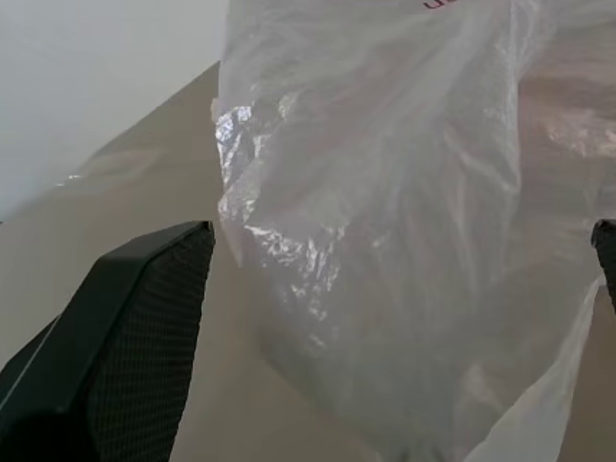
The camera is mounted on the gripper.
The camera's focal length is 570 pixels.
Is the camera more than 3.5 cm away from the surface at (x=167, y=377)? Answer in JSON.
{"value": true}
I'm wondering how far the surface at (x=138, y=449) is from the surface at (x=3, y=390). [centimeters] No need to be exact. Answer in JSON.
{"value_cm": 2}
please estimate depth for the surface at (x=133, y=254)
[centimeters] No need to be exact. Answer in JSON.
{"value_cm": 8}
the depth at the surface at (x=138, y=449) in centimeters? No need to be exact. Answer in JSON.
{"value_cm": 7}
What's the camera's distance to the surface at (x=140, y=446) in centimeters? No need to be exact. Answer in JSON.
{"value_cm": 7}
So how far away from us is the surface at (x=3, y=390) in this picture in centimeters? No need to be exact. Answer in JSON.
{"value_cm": 6}
